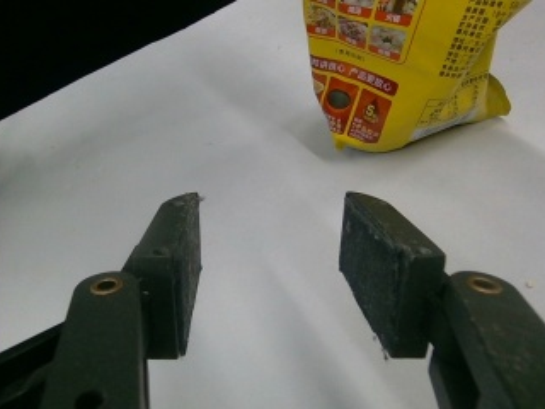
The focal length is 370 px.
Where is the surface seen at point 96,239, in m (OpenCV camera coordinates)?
(-0.108, 0.021, 0.218)

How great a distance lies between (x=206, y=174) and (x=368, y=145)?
98mm

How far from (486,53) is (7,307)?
27.5 centimetres

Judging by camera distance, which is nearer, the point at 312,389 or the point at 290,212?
the point at 312,389

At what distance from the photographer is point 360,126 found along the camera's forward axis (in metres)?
0.193

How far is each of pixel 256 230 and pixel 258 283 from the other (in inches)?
1.22

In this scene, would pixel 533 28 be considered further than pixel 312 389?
Yes

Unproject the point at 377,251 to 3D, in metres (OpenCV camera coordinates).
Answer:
(0.023, 0.010, 0.085)

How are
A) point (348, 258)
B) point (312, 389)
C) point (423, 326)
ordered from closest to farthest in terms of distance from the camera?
point (423, 326) < point (348, 258) < point (312, 389)

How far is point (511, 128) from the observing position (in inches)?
8.14

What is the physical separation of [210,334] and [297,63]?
210 mm

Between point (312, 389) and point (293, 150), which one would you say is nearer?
point (312, 389)

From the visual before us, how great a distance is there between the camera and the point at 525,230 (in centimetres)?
17.0

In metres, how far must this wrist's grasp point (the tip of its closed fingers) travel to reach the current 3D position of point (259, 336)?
0.073

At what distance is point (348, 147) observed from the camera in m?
0.221

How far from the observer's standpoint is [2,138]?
31.2cm

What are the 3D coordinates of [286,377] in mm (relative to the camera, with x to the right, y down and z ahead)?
(6, 70, 151)

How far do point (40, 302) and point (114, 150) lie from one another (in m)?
0.118

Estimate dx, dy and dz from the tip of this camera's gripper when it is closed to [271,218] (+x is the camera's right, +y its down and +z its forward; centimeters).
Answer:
(-0.1, 0.1, 8.8)

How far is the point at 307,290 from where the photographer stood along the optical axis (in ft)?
0.565

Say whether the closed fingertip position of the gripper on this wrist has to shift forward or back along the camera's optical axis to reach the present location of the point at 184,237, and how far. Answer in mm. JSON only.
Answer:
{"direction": "back", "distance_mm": 28}

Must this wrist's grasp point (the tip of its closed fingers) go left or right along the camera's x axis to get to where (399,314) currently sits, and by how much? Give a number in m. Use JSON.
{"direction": "right", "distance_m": 0.026}

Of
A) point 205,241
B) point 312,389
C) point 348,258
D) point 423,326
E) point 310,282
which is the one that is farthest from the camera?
point 205,241

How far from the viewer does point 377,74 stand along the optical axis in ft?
0.569

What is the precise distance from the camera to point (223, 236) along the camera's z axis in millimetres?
200

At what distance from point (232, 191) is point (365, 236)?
13.7 cm

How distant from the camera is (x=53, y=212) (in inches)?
9.45
